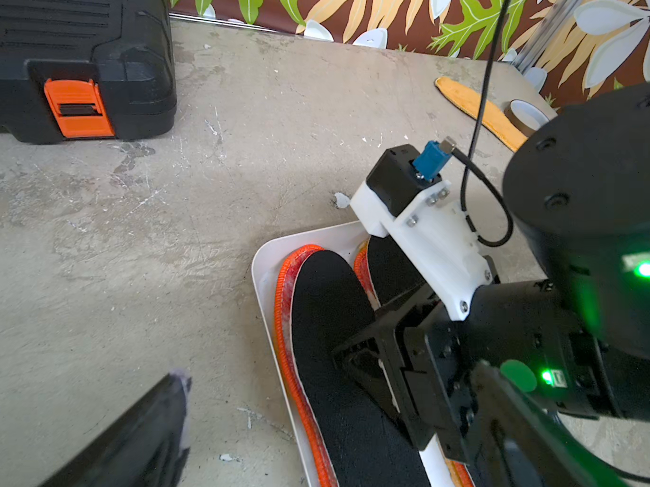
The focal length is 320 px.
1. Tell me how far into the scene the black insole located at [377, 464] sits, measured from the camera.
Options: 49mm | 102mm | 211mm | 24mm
211mm
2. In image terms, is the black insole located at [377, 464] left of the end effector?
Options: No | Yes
No
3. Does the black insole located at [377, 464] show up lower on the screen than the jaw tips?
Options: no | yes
yes
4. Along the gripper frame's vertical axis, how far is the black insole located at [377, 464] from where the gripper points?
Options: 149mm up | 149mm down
149mm down
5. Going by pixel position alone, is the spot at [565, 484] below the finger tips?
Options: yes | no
yes
